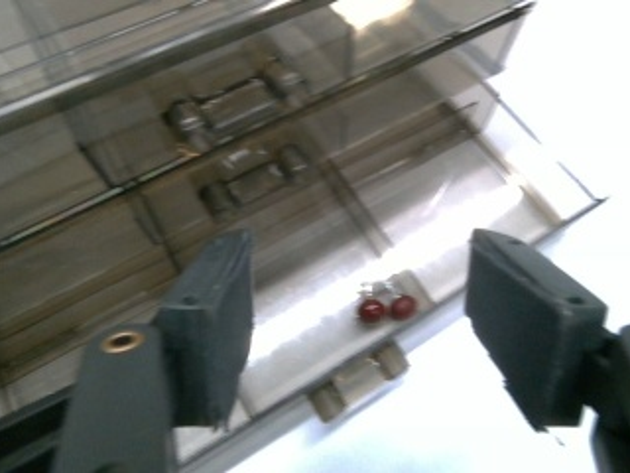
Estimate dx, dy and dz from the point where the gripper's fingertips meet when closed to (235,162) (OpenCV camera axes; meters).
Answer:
(-0.032, -0.029, 0.009)

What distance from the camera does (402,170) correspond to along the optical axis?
194 mm

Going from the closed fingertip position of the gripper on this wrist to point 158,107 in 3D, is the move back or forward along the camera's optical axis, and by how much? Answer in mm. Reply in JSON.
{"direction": "back", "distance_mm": 18}

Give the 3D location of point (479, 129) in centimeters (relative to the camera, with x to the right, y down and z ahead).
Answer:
(7.7, -5.0, 19.9)

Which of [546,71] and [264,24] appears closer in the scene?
[264,24]

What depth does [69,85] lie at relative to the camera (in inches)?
3.20

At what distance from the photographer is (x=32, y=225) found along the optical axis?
0.10 meters

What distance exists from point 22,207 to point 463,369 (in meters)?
0.15

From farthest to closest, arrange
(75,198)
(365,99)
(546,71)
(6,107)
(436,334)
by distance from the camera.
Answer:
(546,71) → (436,334) → (365,99) → (75,198) → (6,107)

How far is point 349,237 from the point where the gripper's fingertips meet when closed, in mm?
67

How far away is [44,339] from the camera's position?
15.7 cm

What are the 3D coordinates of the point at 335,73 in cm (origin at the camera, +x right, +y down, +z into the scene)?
(0.6, -4.5, 11.9)

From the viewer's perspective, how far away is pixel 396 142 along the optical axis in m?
0.20

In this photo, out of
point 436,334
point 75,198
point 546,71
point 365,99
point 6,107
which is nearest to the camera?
point 6,107

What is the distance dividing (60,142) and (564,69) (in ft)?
0.79

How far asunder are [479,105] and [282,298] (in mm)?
118

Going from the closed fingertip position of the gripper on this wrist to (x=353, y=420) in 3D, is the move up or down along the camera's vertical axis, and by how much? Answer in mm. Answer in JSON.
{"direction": "down", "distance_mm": 58}

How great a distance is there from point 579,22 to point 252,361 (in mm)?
257

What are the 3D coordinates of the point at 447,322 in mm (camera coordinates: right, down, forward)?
(52, 33, 166)

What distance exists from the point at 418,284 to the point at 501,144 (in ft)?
0.28

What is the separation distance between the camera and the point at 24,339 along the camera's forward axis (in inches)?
6.13

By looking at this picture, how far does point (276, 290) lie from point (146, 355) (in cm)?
10.7

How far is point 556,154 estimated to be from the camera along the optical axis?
202 millimetres

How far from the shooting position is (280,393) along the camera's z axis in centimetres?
15.4

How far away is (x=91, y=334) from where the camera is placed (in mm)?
160

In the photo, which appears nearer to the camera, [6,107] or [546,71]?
[6,107]

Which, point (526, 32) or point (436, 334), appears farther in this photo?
point (526, 32)
